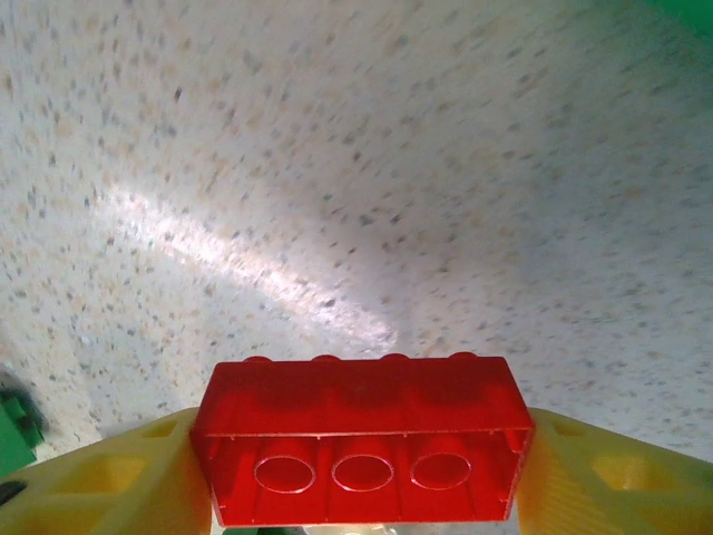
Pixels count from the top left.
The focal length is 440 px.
real distance the spot at (460,247) to the red brick at pixel (362,412): 8.1 cm
the spot at (123,77) camera distance: 13.6 cm
3D distance between the spot at (221,35) and the spot at (684,59): 13.3 cm
the spot at (286,483)–the spot at (123,77) distance: 12.9 cm
